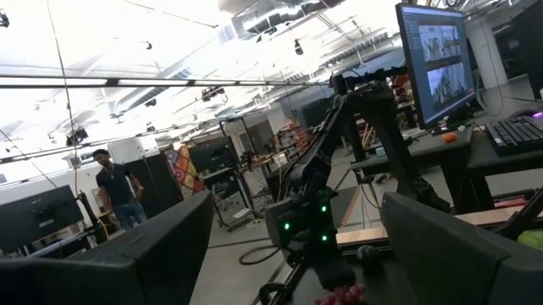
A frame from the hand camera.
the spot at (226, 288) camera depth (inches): 102
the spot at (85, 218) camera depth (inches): 113
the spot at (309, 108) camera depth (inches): 209
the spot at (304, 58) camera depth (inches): 208
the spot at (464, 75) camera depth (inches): 48
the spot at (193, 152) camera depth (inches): 166
